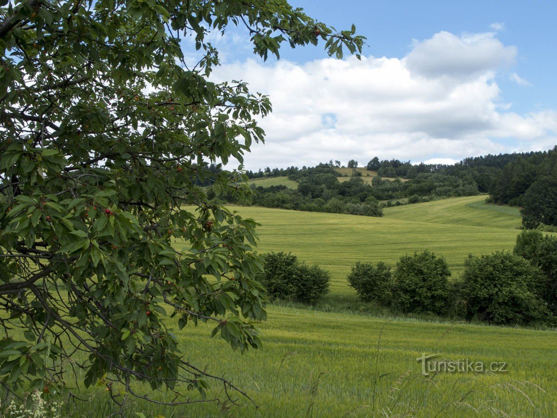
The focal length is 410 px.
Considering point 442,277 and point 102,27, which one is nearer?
point 102,27

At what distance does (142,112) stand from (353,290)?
33.4 m

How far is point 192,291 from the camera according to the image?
3.43 m

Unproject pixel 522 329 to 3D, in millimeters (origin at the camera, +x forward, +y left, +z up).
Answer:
(24672, -14598, -7167)

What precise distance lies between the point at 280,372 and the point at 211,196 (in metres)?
3.86

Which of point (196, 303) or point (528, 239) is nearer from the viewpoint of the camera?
point (196, 303)

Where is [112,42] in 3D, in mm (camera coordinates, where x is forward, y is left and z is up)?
(3854, 1552, 1552)

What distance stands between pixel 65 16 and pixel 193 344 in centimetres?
876

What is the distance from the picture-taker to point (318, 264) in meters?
49.3

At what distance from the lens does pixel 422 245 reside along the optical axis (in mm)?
60031

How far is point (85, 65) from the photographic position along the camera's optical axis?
4.57 metres

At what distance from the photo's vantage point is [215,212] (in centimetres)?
414

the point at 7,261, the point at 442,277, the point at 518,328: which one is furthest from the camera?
the point at 442,277

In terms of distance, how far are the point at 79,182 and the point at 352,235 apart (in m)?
68.1

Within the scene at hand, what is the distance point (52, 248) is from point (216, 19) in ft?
8.26

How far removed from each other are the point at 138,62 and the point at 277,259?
97.8 ft

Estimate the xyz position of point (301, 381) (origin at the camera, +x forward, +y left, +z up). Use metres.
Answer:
(6.92, -0.38, -2.88)

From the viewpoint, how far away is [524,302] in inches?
1191

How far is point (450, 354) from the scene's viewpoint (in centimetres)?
991

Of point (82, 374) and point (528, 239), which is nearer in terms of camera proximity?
point (82, 374)

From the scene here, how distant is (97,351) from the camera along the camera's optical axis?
12.0ft

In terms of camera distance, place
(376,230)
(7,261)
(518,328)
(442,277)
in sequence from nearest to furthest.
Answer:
(7,261), (518,328), (442,277), (376,230)

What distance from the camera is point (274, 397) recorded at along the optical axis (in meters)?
5.75
